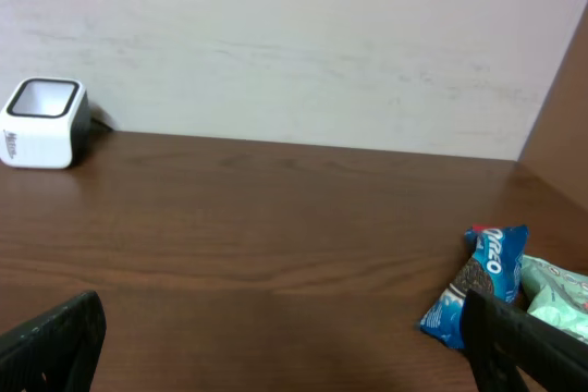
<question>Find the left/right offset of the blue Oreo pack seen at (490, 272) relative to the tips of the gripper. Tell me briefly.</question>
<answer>Maybe 19.1 cm right.</answer>
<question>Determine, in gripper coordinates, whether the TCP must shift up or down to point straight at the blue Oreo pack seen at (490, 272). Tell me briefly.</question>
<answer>It's down in the gripper's frame.</answer>
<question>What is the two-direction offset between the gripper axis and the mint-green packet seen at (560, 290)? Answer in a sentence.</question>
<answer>It's 27.1 cm right and 15.3 cm down in the gripper's frame.</answer>
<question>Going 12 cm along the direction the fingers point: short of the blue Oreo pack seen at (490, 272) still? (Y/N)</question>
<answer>Y</answer>
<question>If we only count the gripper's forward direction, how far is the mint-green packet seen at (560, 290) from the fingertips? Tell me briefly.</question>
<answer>Roughly 19.8 cm ahead of the tips.</answer>
